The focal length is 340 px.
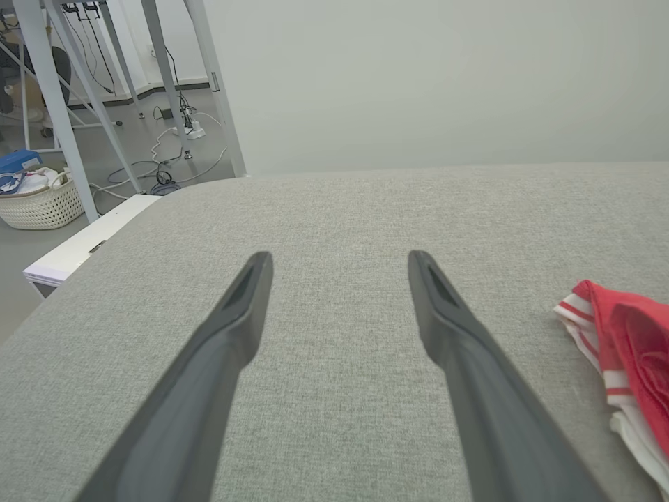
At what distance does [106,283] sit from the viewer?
318 millimetres

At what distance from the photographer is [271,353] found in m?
0.229

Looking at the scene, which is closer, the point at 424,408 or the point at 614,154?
the point at 424,408

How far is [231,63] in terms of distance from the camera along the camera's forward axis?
612 mm

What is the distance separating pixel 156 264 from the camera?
32.8cm

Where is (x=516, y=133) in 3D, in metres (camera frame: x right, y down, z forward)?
(0.337, -0.219, 0.624)

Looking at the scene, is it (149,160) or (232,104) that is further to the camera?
(149,160)

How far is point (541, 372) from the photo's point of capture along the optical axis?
200mm

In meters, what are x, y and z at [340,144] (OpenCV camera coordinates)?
(0.013, -0.217, 0.682)

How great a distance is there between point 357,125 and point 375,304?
49.4 cm

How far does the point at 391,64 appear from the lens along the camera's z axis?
0.578 metres

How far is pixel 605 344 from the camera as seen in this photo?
0.629 feet

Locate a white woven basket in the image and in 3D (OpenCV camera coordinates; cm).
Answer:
(36, 202), at (-102.4, -16.6, 110.5)

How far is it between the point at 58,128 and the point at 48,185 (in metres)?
0.404

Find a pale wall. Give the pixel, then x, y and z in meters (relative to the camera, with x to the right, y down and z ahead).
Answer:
[472, 77], at (0.238, -0.300, 0.575)

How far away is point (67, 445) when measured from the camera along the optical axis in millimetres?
196

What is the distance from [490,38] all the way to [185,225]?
551 mm

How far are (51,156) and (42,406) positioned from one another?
225.7 centimetres

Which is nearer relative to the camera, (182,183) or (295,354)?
(295,354)
